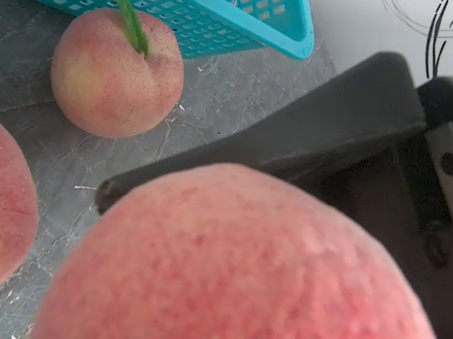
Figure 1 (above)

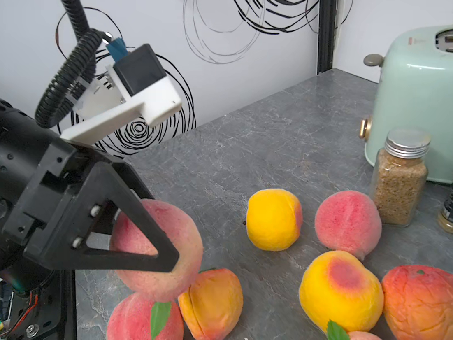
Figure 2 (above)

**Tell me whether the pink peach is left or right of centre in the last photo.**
Right

